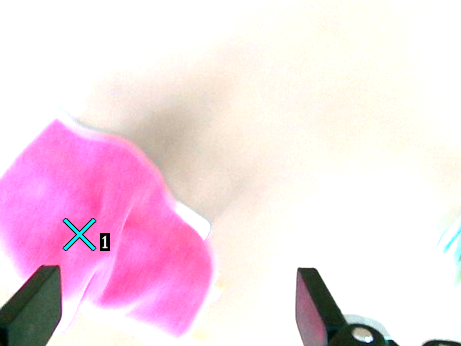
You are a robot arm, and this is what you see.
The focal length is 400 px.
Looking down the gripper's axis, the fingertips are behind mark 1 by 0.129 meters.
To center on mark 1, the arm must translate left.
